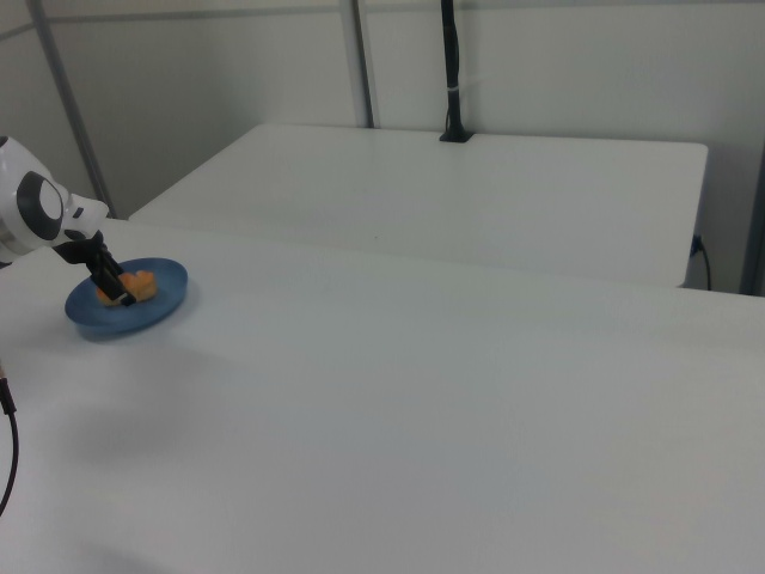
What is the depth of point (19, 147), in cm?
107.7
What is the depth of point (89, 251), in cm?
120.2
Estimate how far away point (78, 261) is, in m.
1.206
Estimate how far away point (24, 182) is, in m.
1.045
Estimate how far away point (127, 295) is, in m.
1.265
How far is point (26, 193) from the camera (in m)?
1.030
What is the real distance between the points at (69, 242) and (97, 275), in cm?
6.9
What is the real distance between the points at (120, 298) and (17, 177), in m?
0.288
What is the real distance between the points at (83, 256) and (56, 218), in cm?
15.1
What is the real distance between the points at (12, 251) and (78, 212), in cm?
13.6
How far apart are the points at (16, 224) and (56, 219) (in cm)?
5.9
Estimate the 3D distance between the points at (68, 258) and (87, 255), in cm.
3.2
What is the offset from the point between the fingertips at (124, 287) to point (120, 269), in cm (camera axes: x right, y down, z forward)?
-1.8, -3.3, 2.4
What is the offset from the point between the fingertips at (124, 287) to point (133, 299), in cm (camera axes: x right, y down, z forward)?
2.8, 2.1, -3.6
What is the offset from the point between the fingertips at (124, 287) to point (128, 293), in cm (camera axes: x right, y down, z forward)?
2.3, 1.0, -4.8
